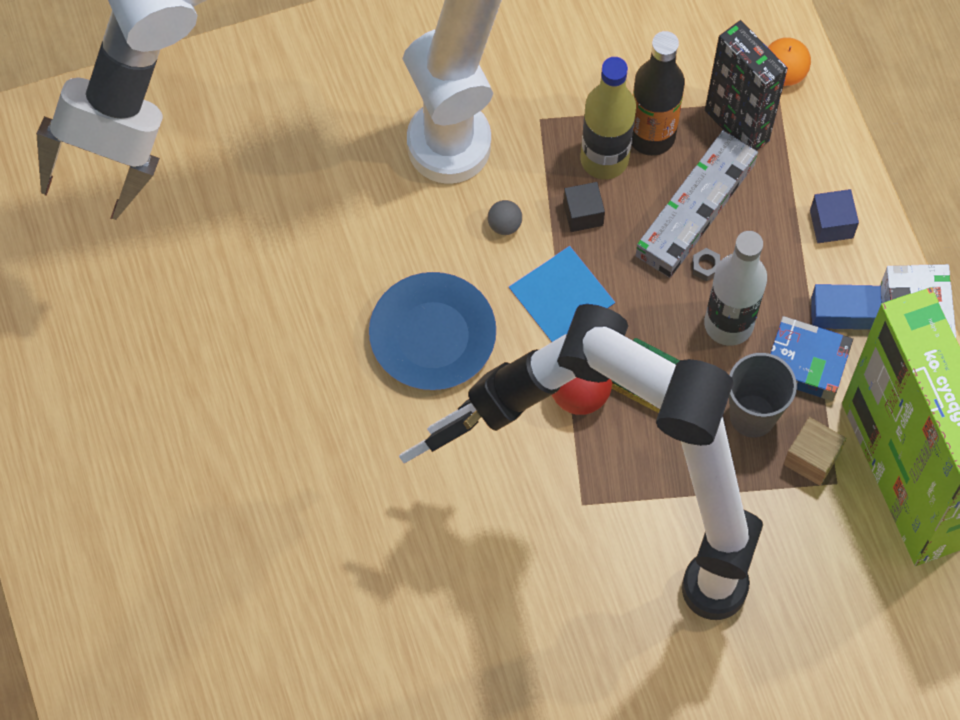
distance from the box @ 813,356 to the bottle @ 737,292 is roughly 0.16 m
The camera depth at the box @ 813,356 is 2.88 m.
The z-distance from the camera to the plate @ 432,330 is 2.92 m.
Along the camera's viewing axis, the nut @ 705,256 is 2.95 m out.
The estimated distance from point 839,356 to the nut @ 705,256 is 0.21 m.
